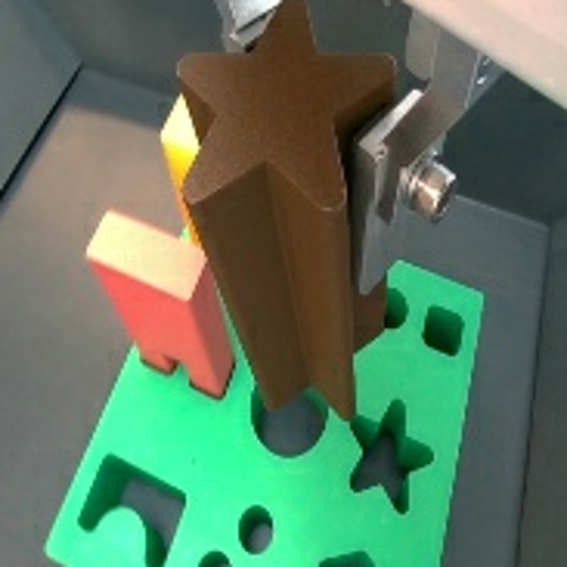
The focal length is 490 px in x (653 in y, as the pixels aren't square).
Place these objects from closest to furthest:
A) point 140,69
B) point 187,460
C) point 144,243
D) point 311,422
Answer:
point 144,243, point 187,460, point 311,422, point 140,69

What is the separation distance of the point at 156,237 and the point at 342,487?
161 millimetres

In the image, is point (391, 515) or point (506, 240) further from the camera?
point (506, 240)

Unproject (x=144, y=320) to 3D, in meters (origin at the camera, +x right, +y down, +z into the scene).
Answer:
(-0.082, 0.017, 0.288)

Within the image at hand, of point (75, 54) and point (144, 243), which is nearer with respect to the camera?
point (144, 243)

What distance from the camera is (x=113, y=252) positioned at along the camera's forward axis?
10.13 inches

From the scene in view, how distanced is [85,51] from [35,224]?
0.161m

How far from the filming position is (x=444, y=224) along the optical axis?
434 mm

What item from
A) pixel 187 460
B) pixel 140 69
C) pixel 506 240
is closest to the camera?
pixel 187 460

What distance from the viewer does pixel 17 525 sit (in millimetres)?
353

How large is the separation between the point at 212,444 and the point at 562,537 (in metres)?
0.232

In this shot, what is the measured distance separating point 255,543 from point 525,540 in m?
0.185

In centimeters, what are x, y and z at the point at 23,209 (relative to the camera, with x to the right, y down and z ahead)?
(-24.7, -5.3, 46.4)

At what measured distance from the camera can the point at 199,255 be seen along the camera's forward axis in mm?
255

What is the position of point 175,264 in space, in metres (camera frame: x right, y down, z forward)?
(-0.056, -0.007, 0.253)

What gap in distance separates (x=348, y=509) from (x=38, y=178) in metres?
0.380

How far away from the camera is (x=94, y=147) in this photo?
1.608 feet

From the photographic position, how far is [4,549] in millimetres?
346

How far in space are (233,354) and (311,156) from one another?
0.237m

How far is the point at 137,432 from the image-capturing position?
32.3 cm

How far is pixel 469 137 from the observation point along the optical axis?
409mm

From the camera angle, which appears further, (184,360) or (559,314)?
(559,314)

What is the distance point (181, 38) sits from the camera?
1.558ft
